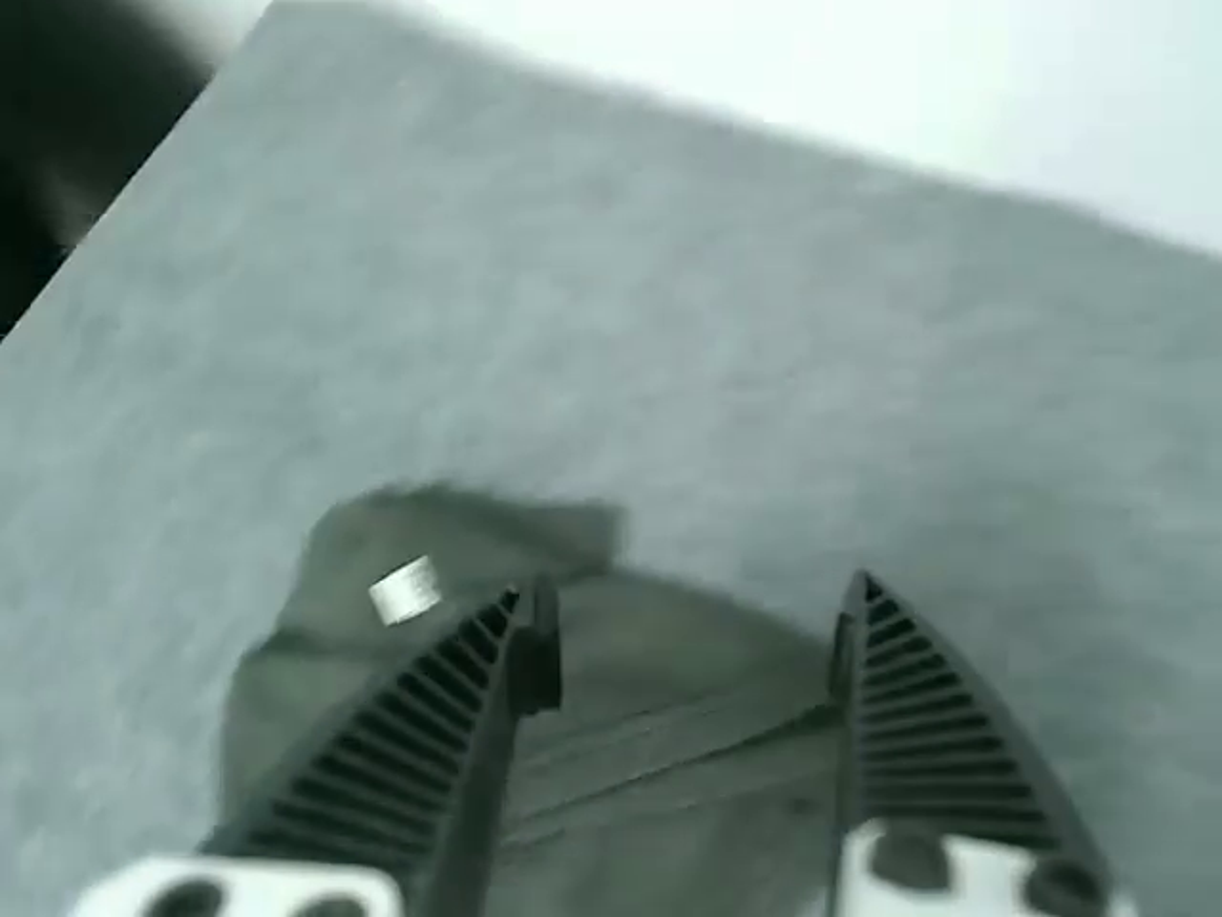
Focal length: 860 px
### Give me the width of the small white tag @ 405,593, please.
About 2.3 centimeters across.

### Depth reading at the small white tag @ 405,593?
About 30.2 centimeters from the camera.

